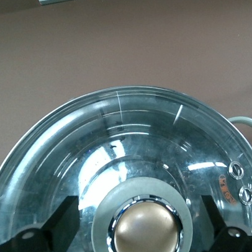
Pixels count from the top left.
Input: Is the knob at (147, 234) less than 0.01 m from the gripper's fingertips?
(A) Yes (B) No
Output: (B) No
